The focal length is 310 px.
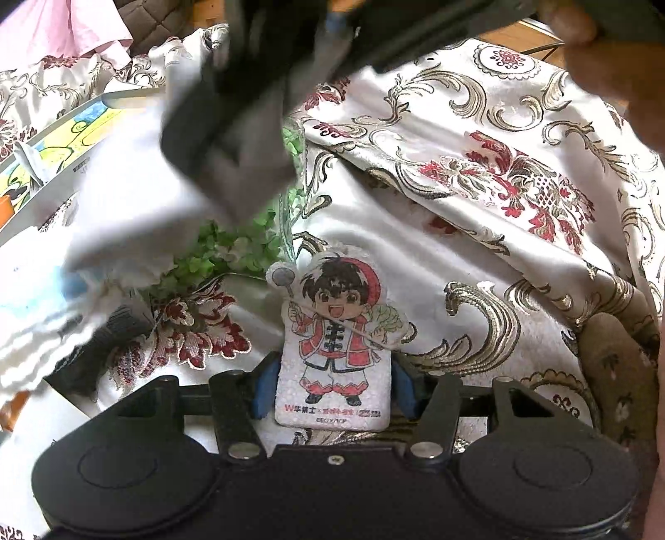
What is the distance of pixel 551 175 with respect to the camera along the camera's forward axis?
24.6 centimetres

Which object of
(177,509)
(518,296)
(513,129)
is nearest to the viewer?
(177,509)

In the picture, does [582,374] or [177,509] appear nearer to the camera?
[177,509]

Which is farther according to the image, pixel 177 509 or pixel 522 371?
pixel 522 371

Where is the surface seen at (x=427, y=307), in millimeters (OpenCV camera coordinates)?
(52, 11, 170)

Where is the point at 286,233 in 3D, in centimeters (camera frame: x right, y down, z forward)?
(-2.9, -3.2, 18.1)

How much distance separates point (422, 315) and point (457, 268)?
0.045m

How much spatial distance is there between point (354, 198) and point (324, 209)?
0.97 inches

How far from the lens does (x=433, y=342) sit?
15.7cm

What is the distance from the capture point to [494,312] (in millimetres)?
167

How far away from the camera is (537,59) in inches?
9.60

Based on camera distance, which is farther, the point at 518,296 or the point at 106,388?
the point at 518,296

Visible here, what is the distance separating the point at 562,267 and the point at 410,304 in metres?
0.106

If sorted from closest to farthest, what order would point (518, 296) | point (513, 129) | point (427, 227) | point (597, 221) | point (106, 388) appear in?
point (106, 388)
point (518, 296)
point (427, 227)
point (597, 221)
point (513, 129)

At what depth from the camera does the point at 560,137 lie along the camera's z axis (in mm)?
258

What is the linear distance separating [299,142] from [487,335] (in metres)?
0.175

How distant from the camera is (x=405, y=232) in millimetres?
206

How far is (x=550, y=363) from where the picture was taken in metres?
0.147

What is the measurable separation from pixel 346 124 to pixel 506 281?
0.813ft

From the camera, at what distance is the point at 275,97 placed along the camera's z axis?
61mm

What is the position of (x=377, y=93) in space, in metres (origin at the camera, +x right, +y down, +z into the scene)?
(0.048, -0.224, 0.308)

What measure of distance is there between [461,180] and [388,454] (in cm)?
25.2

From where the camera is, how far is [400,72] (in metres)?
0.296
